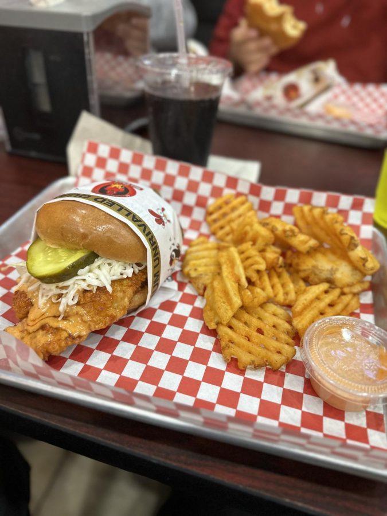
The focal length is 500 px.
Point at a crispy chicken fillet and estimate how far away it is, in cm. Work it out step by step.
Position in the image: (74, 315)
Edge pixels: (11, 334), (142, 289)
Apparent size = sqrt((142 - 11)**2 + (334 - 289)**2) = 139 px
Real size ~ 10.9 cm
Depth = focal length * real size / apparent size = 500 * 10.9 / 139 = 39.2 cm
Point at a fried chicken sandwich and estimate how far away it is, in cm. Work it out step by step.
Position in the image: (77, 276)
Edge pixels: (32, 348), (114, 217)
Apparent size = sqrt((114 - 32)**2 + (348 - 217)**2) = 155 px
Real size ~ 12.4 cm
Depth = focal length * real size / apparent size = 500 * 12.4 / 155 = 40.0 cm
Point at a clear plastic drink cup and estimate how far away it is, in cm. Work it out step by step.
Position in the image: (182, 102)
Edge pixels: (180, 55), (182, 160)
Apparent size = sqrt((182 - 180)**2 + (160 - 55)**2) = 105 px
Real size ~ 11.8 cm
Depth = focal length * real size / apparent size = 500 * 11.8 / 105 = 56.2 cm
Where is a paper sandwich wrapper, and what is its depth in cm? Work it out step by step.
Position in the image: (139, 221)
Edge pixels: (89, 183), (178, 260)
Apparent size = sqrt((178 - 89)**2 + (260 - 183)**2) = 118 px
Real size ~ 10.0 cm
Depth = focal length * real size / apparent size = 500 * 10.0 / 118 = 42.4 cm
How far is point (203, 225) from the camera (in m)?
0.56
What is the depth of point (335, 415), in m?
0.37
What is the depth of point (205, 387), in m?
0.38
